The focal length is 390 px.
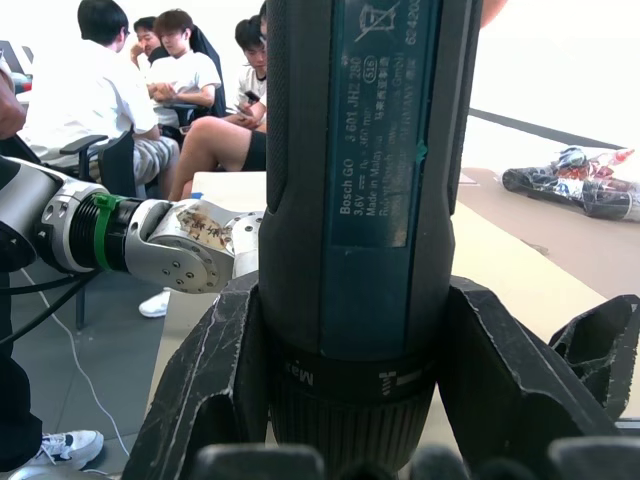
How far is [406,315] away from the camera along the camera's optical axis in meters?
0.067

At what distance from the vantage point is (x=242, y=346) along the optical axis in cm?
6.2

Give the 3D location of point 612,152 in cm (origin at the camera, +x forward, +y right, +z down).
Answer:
(58.0, 43.5, -12.3)

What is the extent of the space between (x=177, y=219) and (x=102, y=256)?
0.066m

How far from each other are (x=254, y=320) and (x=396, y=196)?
3.5 centimetres

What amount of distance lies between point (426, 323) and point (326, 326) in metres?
0.018

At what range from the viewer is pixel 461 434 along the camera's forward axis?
7.3 centimetres

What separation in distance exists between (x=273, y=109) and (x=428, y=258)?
3.5 centimetres

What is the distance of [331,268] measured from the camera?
0.063 metres

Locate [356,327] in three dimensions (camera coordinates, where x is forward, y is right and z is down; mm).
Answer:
(66, 6, 15)

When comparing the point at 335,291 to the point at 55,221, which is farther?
the point at 55,221

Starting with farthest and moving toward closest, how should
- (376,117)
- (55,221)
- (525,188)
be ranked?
(525,188)
(55,221)
(376,117)

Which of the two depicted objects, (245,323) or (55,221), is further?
(55,221)

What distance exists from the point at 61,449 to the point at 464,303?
120.5 centimetres

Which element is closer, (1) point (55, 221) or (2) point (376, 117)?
(2) point (376, 117)

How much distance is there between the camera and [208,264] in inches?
10.69

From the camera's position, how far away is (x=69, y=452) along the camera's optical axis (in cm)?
94.7

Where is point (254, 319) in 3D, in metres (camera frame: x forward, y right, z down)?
(0.073, -0.012, 0.016)

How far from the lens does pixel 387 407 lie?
0.073 metres

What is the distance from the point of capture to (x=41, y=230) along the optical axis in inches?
11.18

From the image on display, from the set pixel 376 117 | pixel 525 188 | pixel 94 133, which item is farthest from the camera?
pixel 94 133

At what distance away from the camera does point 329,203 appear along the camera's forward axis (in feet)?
0.201
